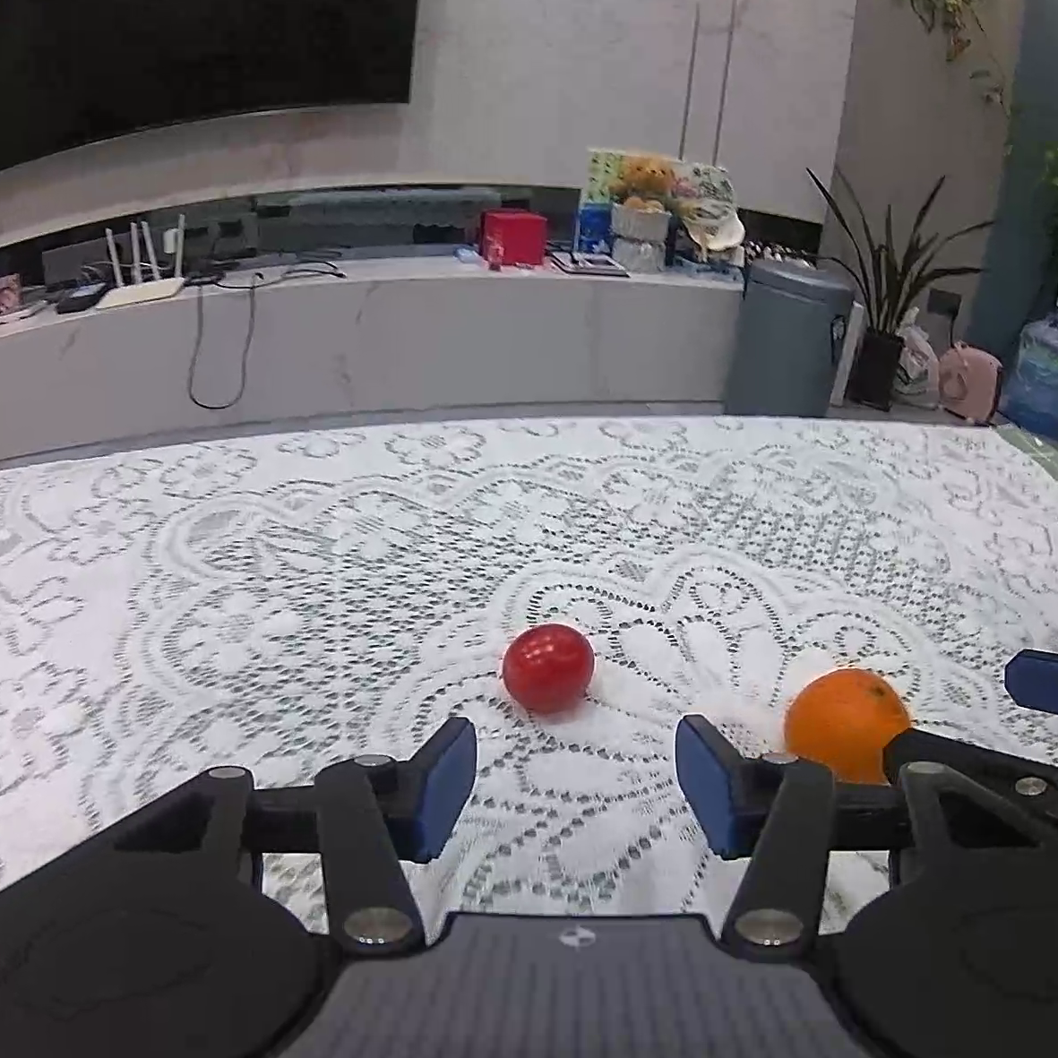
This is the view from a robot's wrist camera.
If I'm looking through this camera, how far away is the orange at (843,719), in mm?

About 198 mm from the camera.

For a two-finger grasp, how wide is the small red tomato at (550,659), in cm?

About 3.0 cm.

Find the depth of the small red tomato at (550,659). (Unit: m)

The depth is 0.221 m.

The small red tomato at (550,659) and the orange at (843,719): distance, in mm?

It's about 98 mm.

